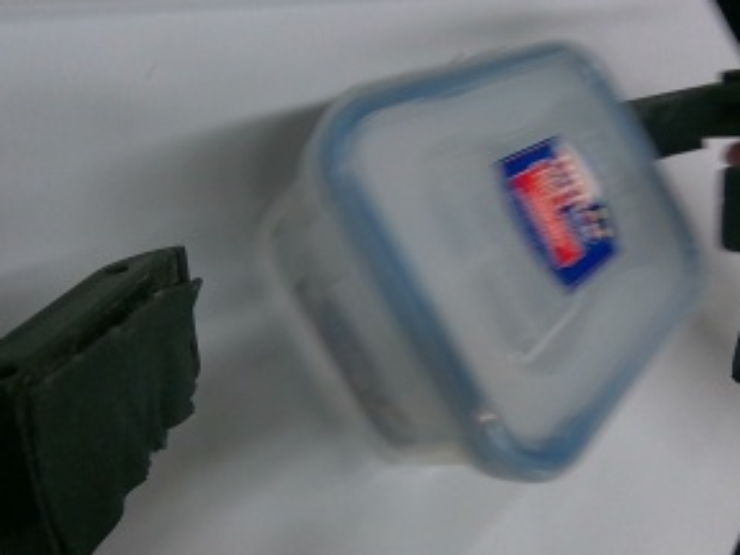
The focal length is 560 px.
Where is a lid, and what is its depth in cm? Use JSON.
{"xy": [494, 191], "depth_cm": 13.5}
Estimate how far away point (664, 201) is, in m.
0.180
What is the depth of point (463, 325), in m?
0.117
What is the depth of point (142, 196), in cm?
13.4
